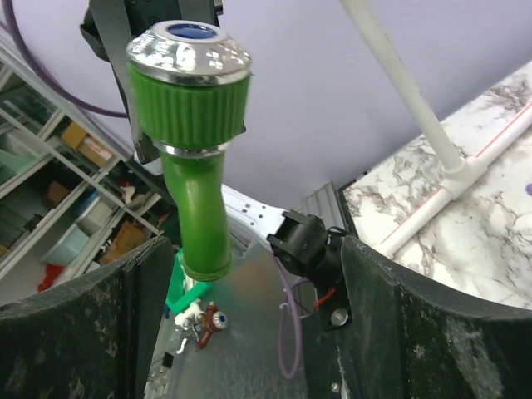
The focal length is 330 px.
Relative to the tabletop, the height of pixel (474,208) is 0 in.
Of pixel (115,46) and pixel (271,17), pixel (271,17) is lower.
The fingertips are 13 in off the tabletop.
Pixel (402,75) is 9 in above the tabletop.
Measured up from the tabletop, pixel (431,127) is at 5 in.
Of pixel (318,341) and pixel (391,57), pixel (391,57) is higher.
